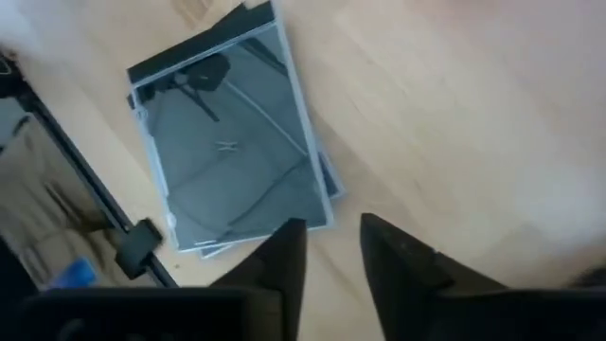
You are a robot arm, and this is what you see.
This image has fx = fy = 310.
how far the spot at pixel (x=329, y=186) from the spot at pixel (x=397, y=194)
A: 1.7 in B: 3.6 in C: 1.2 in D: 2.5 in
A
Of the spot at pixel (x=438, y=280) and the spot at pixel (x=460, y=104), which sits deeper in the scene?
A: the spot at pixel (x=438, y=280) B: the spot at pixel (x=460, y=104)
B
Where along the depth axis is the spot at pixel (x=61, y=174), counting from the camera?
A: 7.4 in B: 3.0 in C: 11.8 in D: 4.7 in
C
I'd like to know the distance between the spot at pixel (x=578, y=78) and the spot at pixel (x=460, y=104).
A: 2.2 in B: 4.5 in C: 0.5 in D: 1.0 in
A
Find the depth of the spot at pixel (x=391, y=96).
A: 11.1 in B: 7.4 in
B
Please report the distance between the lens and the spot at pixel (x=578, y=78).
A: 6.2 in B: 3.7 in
A
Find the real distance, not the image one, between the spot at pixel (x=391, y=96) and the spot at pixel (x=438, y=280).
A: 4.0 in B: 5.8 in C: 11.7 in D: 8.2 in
B
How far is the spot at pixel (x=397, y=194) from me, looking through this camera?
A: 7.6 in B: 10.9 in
A
